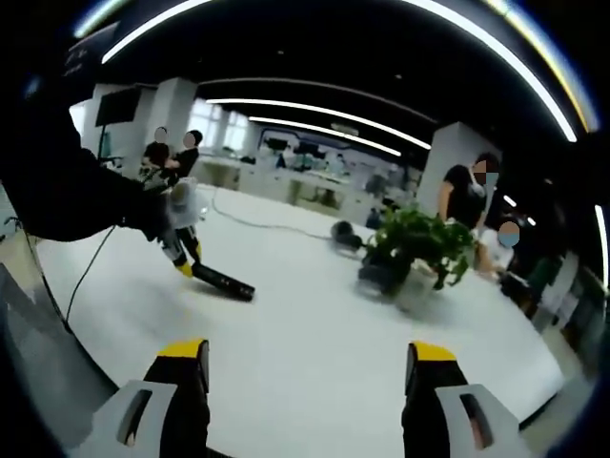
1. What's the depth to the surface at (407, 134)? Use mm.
3136
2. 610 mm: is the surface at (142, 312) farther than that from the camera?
No.
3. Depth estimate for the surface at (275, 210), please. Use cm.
102.9
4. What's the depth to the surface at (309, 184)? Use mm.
2720
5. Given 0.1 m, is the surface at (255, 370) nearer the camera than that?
No.
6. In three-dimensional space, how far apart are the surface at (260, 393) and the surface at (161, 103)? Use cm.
429.9
